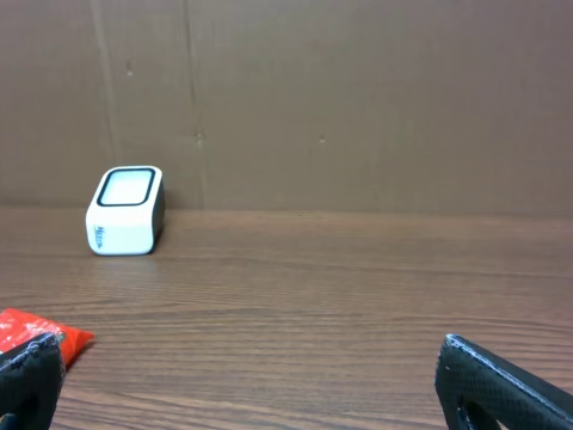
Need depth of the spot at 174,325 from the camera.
15.4 in

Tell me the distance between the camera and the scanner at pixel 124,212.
19.8 in

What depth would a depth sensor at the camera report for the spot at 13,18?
22.0 in

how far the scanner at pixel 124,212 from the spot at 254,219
8.1 in

